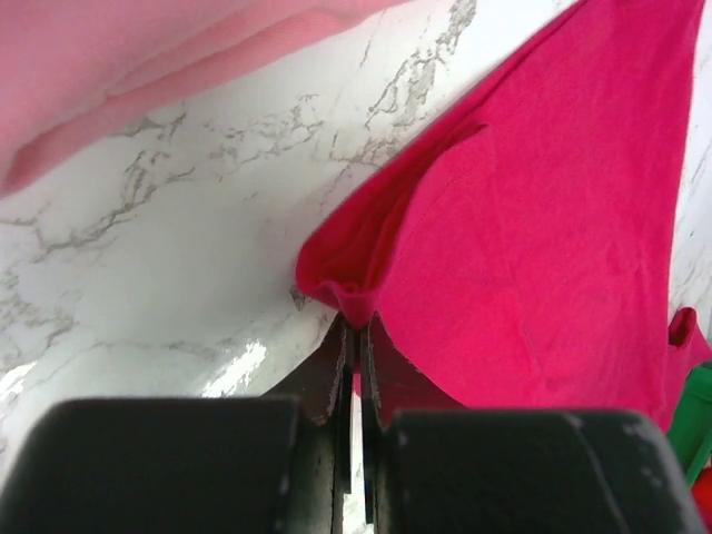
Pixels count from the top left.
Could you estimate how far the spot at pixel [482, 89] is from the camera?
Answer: 0.172 m.
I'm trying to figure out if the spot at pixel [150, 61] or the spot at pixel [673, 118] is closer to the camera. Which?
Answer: The spot at pixel [150, 61].
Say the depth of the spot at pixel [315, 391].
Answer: 0.083 m.
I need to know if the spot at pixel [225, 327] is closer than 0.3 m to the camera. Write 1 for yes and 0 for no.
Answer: 1
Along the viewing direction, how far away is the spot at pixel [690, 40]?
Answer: 0.246 m.
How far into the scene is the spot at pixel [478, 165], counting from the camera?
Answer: 0.181 m.
